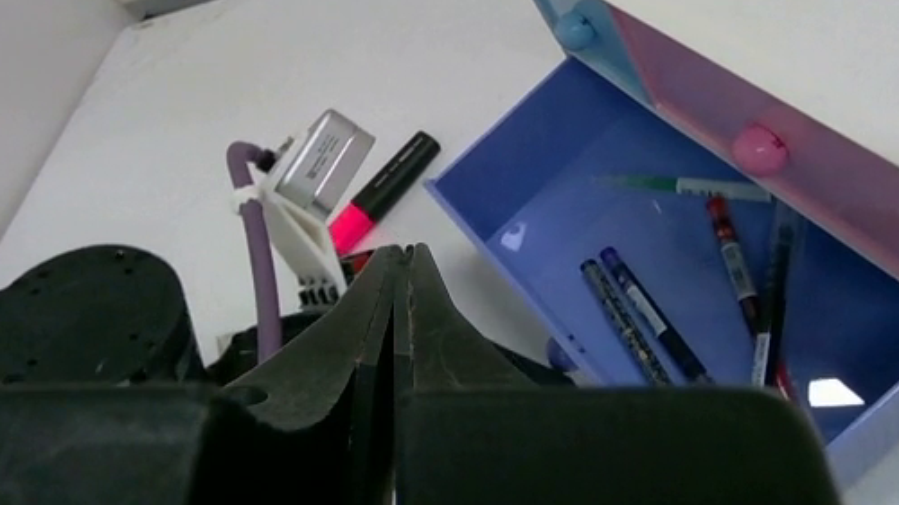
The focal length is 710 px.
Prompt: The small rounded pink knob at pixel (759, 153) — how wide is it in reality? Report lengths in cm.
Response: Close to 1.9 cm.

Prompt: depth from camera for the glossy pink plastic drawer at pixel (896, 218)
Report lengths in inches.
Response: Approximately 8.5 in.

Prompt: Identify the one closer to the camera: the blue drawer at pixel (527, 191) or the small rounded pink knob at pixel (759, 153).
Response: That's the small rounded pink knob.

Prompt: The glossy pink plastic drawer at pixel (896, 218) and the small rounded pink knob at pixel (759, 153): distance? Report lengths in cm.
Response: About 4.9 cm apart.

